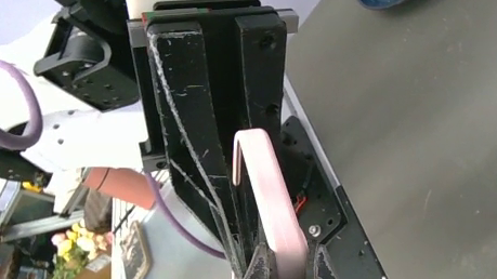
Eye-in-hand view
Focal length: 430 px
The pink-rimmed phone sits 1.7in from the gripper's fingertips.
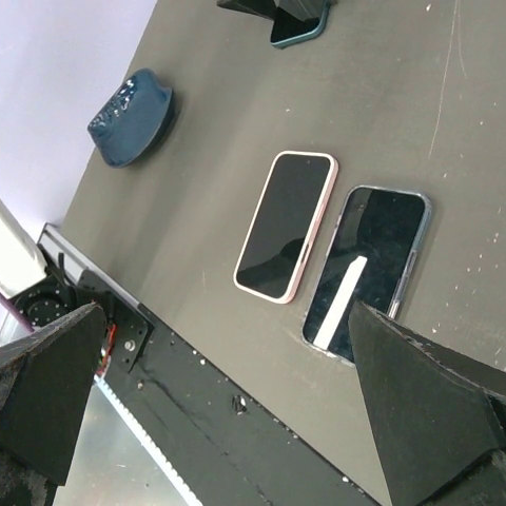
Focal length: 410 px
The teal phone at (290, 31) sits 17.1in from the gripper's fingertips.
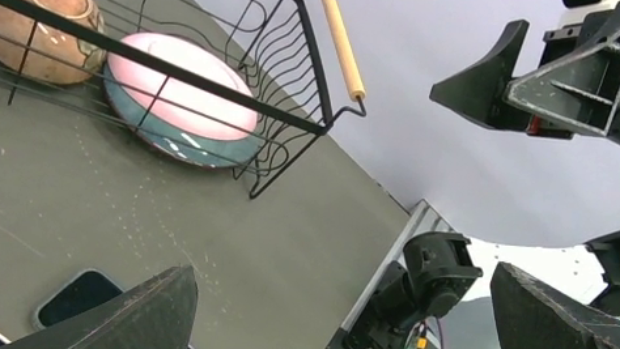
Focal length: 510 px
The phone at (90, 288) sits 15.0in from the gripper's fingertips.
